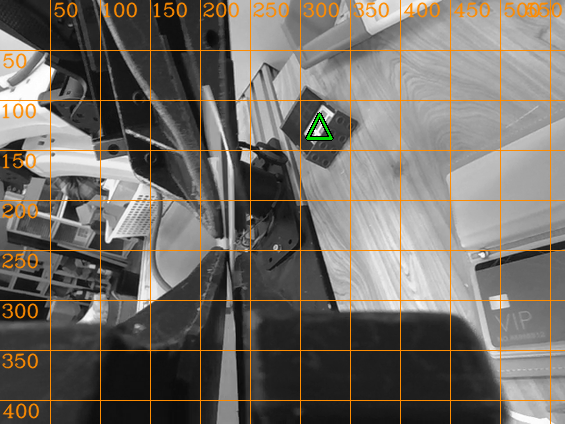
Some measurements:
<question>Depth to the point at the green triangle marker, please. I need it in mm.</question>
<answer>about 443 millimeters</answer>
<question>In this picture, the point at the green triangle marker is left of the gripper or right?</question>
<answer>right</answer>
